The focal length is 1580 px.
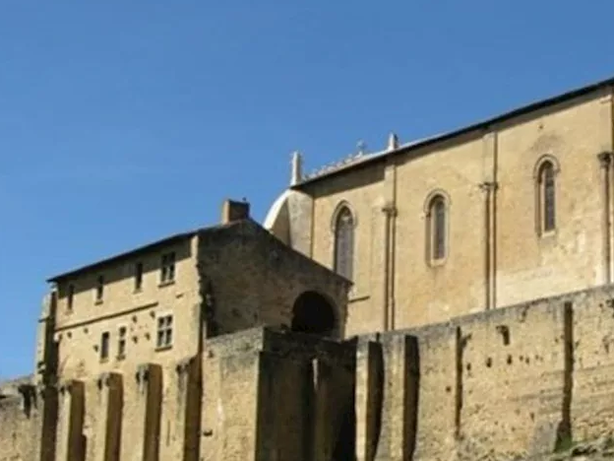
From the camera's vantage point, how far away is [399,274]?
67999 mm

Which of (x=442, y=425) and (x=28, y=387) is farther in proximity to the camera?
(x=28, y=387)

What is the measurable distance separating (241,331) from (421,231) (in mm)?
19372

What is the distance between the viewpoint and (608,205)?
57865mm

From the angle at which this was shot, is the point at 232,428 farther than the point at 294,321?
No

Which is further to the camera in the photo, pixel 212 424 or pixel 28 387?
pixel 28 387

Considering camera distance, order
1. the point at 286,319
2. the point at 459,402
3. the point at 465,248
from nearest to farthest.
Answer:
the point at 459,402 < the point at 286,319 < the point at 465,248

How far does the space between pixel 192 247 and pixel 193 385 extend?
16.1 feet

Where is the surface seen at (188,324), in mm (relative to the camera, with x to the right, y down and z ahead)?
(-3816, 3037, 51449)

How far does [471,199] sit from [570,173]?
5.96m

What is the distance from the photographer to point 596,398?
39.7m

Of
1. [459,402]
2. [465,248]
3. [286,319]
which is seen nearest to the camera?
[459,402]

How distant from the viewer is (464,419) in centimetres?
4350

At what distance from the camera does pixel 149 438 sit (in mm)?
52063

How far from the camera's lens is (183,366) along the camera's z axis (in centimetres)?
4972

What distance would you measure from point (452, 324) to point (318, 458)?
571 centimetres

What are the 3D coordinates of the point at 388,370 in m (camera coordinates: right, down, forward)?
(2.36, 4.09, 46.07)

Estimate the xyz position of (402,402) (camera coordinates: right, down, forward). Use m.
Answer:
(2.73, 4.91, 45.07)

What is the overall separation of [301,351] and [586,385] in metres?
10.2

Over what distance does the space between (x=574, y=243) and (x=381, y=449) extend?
17.0m

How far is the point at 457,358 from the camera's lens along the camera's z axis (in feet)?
145

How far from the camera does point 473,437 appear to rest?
43.0 metres

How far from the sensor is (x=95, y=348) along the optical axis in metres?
56.7
